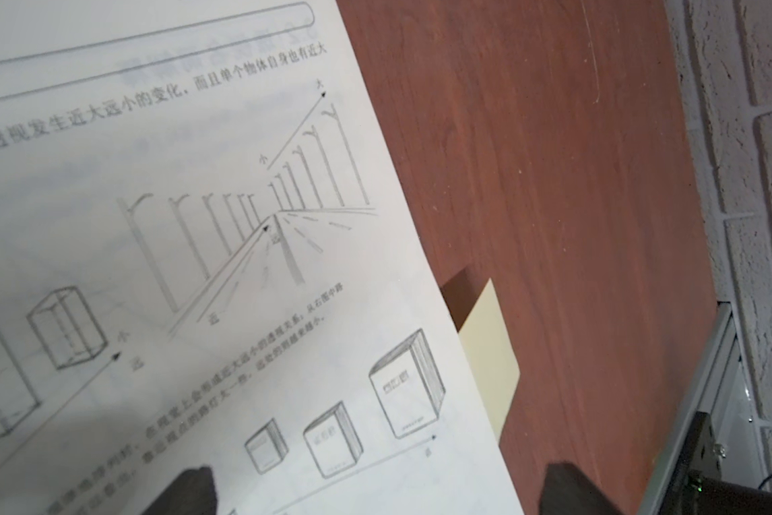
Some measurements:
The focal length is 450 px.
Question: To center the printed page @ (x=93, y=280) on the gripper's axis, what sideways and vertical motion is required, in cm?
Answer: Aligning the claw with the printed page @ (x=93, y=280) in the gripper's frame takes 6.6 cm left and 3.0 cm up.

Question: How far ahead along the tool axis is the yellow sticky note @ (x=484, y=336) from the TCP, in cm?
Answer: Approximately 9.5 cm.

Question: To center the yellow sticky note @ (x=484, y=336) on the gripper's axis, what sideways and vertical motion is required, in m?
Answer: Aligning the claw with the yellow sticky note @ (x=484, y=336) in the end effector's frame takes 0.045 m right and 0.047 m down.

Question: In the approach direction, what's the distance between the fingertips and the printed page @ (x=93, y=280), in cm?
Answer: 2.3 cm or so.

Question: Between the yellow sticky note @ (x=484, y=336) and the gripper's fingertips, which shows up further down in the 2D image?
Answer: In the 2D image, the gripper's fingertips appear further down.

